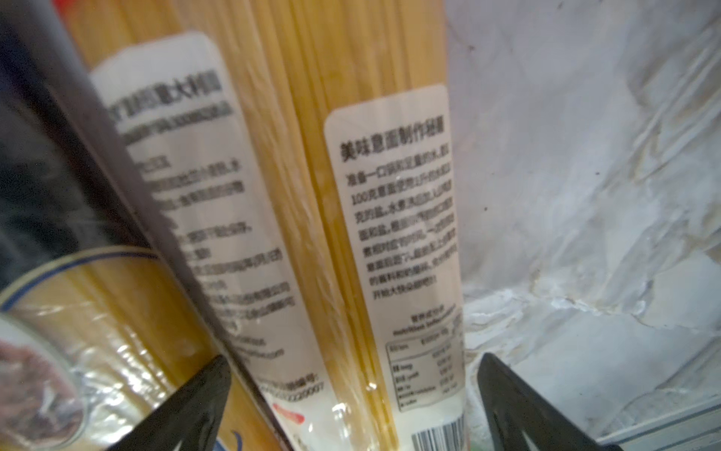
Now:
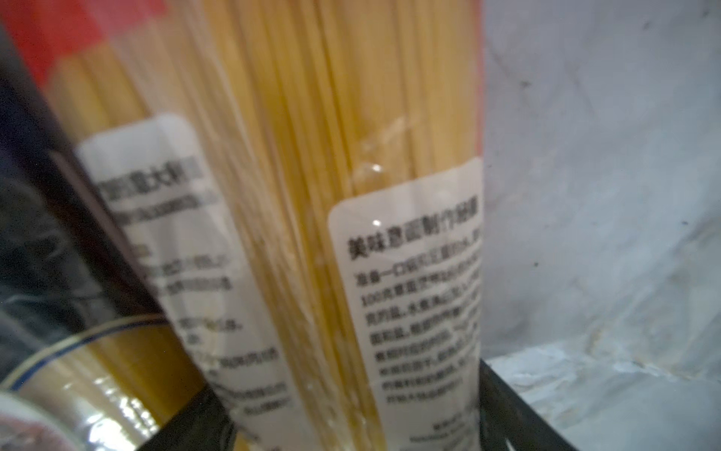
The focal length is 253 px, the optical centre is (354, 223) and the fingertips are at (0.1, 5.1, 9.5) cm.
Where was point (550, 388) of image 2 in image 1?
[502, 326]
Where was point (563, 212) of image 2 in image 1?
[505, 159]
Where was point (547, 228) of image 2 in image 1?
[493, 176]
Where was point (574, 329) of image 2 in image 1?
[519, 269]
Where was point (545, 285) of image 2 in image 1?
[494, 228]
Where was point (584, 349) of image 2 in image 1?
[527, 288]
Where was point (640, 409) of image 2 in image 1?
[575, 342]
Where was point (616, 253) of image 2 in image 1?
[548, 199]
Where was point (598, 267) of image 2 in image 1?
[534, 211]
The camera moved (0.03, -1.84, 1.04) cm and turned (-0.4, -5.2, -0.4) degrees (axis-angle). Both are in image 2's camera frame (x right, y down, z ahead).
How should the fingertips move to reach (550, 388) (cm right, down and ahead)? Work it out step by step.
Match in image 1: (502, 326)
Lens distortion: small
Without the rotation = (502, 326) rotated by (0.4, 5.2, 0.4) degrees = (533, 331)
Shift in y = 331 - 388 = -57 px
Pixels from centre = 331 - 223 = 108 px
Depth = (focal length * move down - pixels from centre * move ahead) / shift = (253 * (-1.84) - 108 * 1.04) / (-57) = (-465.52 - 112.32) / (-57) = -577.84 / (-57) = 10.1 cm
Right of the camera: about 7.8 cm
Down from the camera: about 6.1 cm
Offset = (right, down, depth) - fingertips = (7.8, 6.1, 10.1) - (0.1, 5.1, 9.5) = (7.7, 1.0, 0.6) cm
Would closing now pinch that exact spot? no
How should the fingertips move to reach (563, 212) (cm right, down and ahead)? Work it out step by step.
Match in image 1: (505, 159)
Lens distortion: small, but non-square pixels can throw off triangulation
Depth: about 7.7 cm
Right of the camera = (x - centre x) * depth / focal length = (563 - 354) * 7.7 / 253 = 6.4 cm
Down from the camera = (y - centre y) * depth / focal length = (212 - 223) * 7.7 / 253 = -0.3 cm
Offset = (right, down, depth) - fingertips = (6.4, -0.3, 7.7) - (0.1, 5.1, 9.5) = (6.3, -5.4, -1.8) cm
Would closing now pinch that exact spot? no
